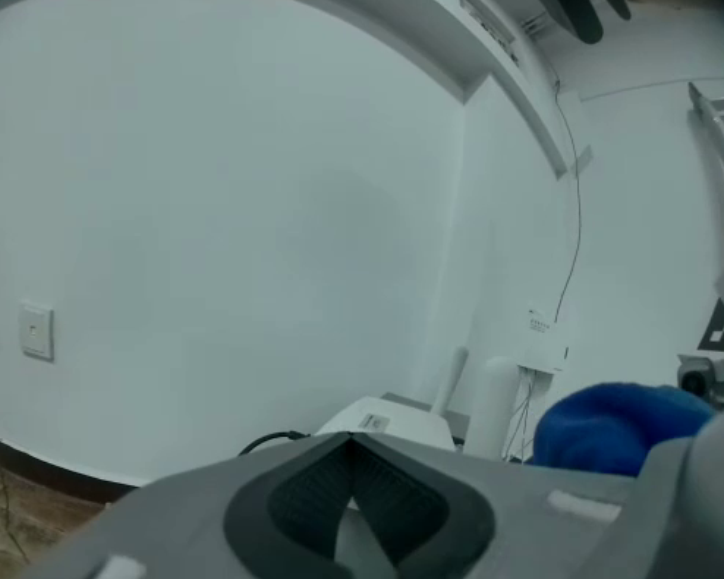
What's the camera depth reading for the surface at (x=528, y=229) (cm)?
65cm

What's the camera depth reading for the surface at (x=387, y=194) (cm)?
50cm

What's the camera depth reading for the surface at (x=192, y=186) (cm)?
31cm

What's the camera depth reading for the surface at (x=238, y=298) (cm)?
35cm

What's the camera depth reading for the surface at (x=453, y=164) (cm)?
62cm

